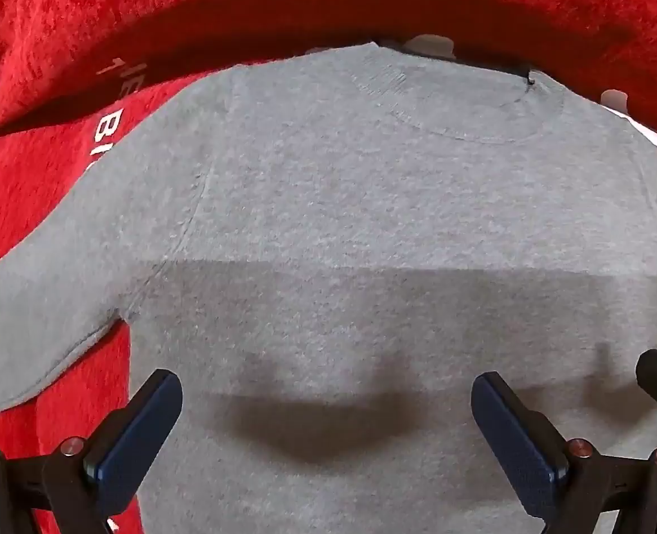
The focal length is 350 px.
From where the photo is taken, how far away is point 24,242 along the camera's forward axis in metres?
0.216

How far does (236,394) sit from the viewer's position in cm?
17.2

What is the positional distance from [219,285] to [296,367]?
61 millimetres

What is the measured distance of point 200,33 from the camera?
201 mm

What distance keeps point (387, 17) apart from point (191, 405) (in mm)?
275

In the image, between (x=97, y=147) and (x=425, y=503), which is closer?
(x=425, y=503)

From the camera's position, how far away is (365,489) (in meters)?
0.150

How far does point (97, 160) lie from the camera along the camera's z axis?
0.237 metres

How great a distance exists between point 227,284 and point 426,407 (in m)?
0.122

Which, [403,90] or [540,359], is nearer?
[540,359]

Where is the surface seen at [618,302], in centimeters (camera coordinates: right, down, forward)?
(16.8, 2.0, 14.9)

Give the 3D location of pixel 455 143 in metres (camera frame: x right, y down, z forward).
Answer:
(0.077, -0.075, 0.192)

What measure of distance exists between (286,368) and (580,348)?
0.525ft

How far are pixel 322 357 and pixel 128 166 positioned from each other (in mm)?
189

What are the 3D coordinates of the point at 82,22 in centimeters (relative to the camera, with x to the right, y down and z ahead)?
(-17.2, -17.3, 15.1)

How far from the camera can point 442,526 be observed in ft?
0.463

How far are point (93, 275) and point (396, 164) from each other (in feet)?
0.680

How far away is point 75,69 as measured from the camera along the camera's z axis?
0.661 ft

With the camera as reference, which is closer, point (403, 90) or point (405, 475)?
point (405, 475)

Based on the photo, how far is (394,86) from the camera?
0.210 meters

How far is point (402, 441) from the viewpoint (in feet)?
0.511
